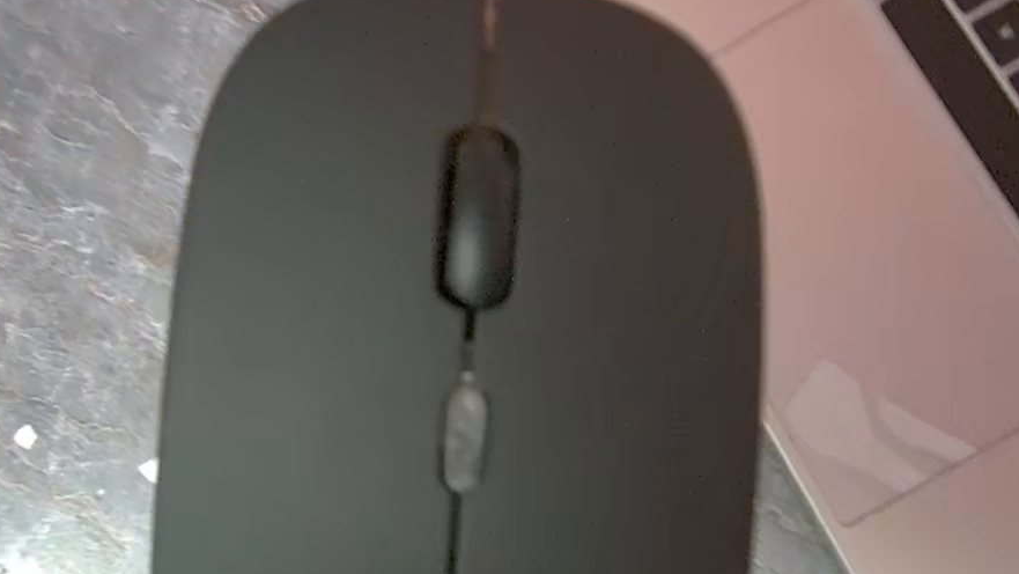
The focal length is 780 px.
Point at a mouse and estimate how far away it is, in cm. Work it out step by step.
Location: (465, 389)
Endpoints: (155, 498), (750, 545)
Span in the image = sqrt((750 - 155)**2 + (545 - 498)**2) = 597 px
True span ~ 5.5 cm
Depth = focal length * true span / span in the image = 780 * 5.5 / 597 = 7.2 cm
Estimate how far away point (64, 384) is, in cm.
27.0
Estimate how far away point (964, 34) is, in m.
0.239
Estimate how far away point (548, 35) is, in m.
0.075
